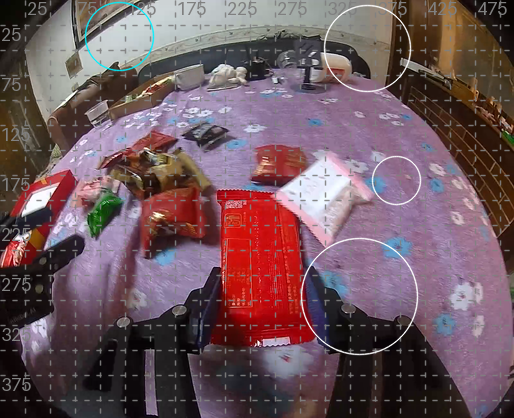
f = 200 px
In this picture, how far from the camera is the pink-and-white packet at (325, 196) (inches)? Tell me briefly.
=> Its depth is about 5.7 in.
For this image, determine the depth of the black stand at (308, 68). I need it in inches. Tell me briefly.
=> Approximately 13.0 in.
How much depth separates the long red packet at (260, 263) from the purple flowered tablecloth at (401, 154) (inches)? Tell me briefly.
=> 2.8 in behind.
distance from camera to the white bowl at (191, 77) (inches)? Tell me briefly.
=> I'd say 16.1 in.
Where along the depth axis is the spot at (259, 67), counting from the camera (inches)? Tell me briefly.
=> The spot at (259, 67) sits about 16.0 in away.
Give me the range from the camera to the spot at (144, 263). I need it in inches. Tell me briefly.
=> The depth is 5.4 in.
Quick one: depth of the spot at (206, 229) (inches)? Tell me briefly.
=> 6.1 in, roughly.
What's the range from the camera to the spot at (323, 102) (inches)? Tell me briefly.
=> That's 12.0 in.
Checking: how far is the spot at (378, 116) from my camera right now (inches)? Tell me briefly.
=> It's about 10.3 in away.
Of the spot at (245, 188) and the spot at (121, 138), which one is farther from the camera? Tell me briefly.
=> I'd go with the spot at (121, 138).
